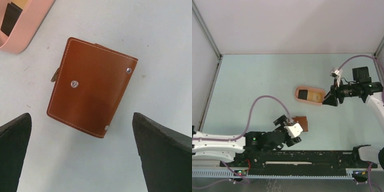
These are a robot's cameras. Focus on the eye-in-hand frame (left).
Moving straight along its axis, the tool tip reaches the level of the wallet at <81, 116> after 3.4 centimetres.
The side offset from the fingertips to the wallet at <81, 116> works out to 0.1 centimetres to the left.
